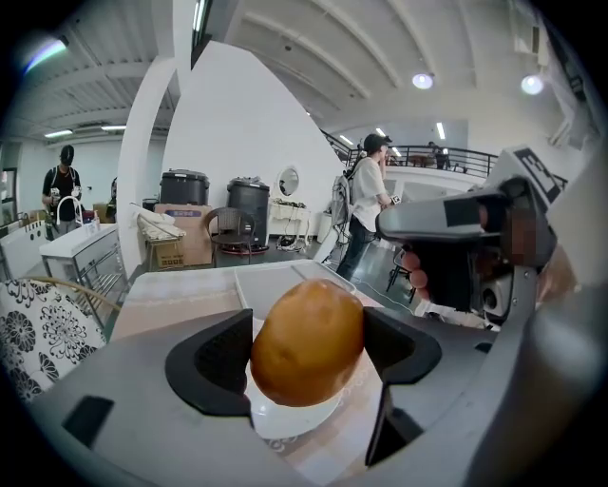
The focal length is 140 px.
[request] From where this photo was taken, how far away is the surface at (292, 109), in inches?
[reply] Looks like 84.2 in.
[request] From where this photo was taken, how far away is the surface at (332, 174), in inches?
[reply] Looks like 131.3 in.
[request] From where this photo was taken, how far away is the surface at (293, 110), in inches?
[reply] Looks like 84.9 in.
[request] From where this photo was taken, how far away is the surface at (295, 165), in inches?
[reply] Looks like 103.2 in.
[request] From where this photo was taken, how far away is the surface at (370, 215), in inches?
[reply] Looks like 39.1 in.
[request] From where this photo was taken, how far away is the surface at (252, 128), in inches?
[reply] Looks like 74.4 in.
